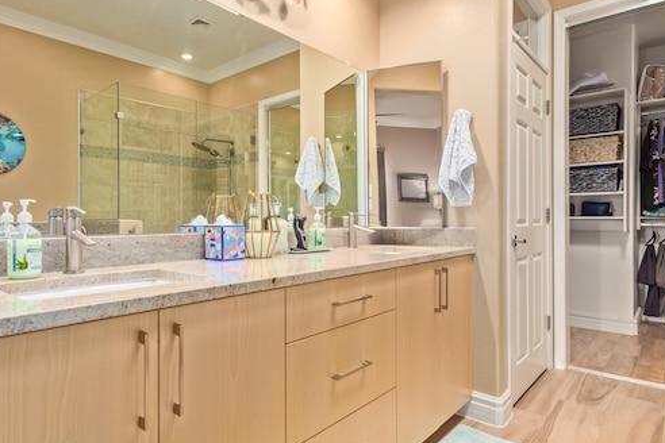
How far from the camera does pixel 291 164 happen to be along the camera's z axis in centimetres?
211

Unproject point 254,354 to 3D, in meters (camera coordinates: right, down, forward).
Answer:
(-0.20, 0.34, 1.06)

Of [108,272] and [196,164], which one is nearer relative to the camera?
[108,272]

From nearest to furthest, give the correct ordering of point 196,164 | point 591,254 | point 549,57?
point 196,164 → point 549,57 → point 591,254

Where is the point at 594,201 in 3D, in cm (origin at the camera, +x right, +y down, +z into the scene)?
(235, -18, 407)

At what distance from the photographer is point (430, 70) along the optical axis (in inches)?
95.4

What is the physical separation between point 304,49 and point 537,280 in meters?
1.97

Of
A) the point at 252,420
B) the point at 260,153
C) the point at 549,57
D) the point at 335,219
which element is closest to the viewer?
the point at 252,420

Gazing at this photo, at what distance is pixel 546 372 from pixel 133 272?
9.11ft

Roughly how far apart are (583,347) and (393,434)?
2.53 metres

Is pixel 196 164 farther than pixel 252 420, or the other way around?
pixel 196 164

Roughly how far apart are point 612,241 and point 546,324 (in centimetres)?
158

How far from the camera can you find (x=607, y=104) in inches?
156

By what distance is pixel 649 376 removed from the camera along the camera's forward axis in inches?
114

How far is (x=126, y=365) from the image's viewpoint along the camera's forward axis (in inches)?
31.3

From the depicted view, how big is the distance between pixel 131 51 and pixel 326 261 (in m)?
1.02

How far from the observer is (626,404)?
249 cm

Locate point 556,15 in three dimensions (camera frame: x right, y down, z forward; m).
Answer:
(1.49, -1.39, 2.98)

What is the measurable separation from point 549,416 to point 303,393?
1725 millimetres

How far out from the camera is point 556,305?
9.87ft

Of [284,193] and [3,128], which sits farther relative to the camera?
[284,193]

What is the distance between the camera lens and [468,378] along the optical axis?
87.9 inches

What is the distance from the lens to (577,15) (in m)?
2.92
